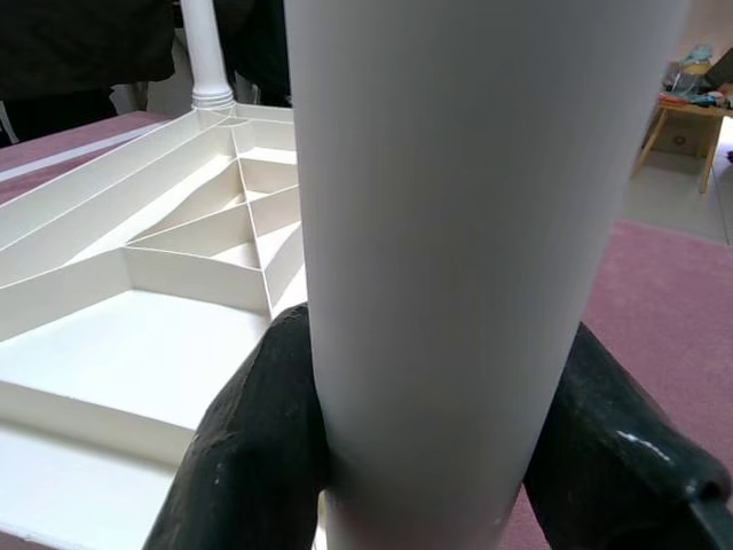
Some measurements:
the spot at (711, 379) depth:
24.7 cm
dist the spot at (517, 438) to the spot at (8, 287):
27.8 cm
the spot at (488, 533) depth:
7.2 cm
farther of the spot at (8, 287) and the spot at (316, 342):
the spot at (8, 287)
